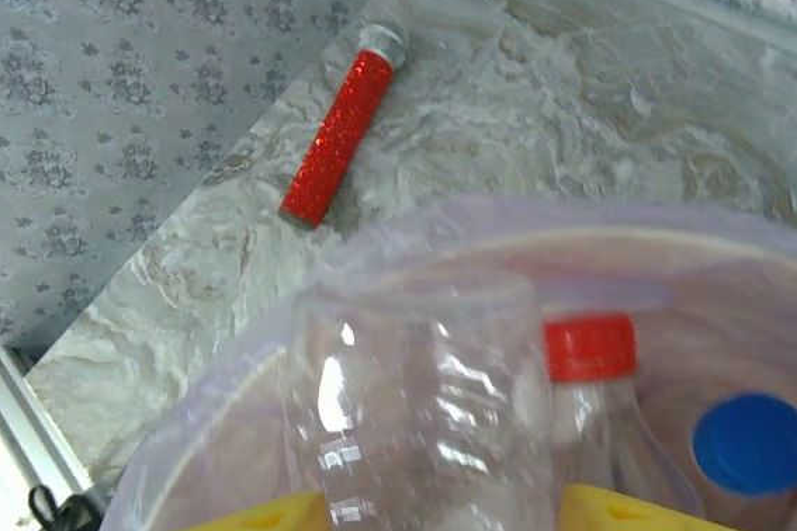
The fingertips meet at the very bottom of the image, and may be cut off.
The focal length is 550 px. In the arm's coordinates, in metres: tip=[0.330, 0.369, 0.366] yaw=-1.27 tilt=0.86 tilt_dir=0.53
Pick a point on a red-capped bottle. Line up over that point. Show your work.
Red-capped bottle: pixel (591, 347)
Spot straight below the gripper: (567, 525)
Offset right in the picture ≈ 0.028 m
Offset up in the picture ≈ 0.044 m
Picture right, in the arm's axes = (cos(yaw), sin(yaw)) = (cos(-1.27), sin(-1.27)) = (0.296, -0.955)
Picture up, in the arm's axes = (-sin(yaw), cos(yaw)) = (0.955, 0.296)
Move = offset right × picture right + offset up × picture up = 0.028 × (0.296, -0.955) + 0.044 × (0.955, 0.296) = (0.050, -0.014) m
Goal = tip + move = (0.330, 0.369) + (0.050, -0.014) = (0.380, 0.355) m
Length of the move = √(0.050² + (-0.014)²) = 0.052 m
Lined up before moving (within 0.02 m)? 0.052 ≥ 0.02, so no
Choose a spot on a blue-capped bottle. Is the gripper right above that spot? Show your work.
Blue-capped bottle: pixel (754, 447)
Spot straight below the gripper: (567, 525)
Offset right in the picture ≈ 0.069 m
Offset up in the picture ≈ 0.017 m
Picture right, in the arm's axes = (cos(yaw), sin(yaw)) = (cos(-1.27), sin(-1.27)) = (0.296, -0.955)
Picture up, in the arm's axes = (-sin(yaw), cos(yaw)) = (0.955, 0.296)
Move = offset right × picture right + offset up × picture up = 0.069 × (0.296, -0.955) + 0.017 × (0.955, 0.296) = (0.037, -0.061) m
Goal = tip + move = (0.330, 0.369) + (0.037, -0.061) = (0.367, 0.308) m
Length of the move = √(0.037² + (-0.061)²) = 0.071 m
Lined up (within 0.02 m)? 0.071 ≥ 0.02, so no
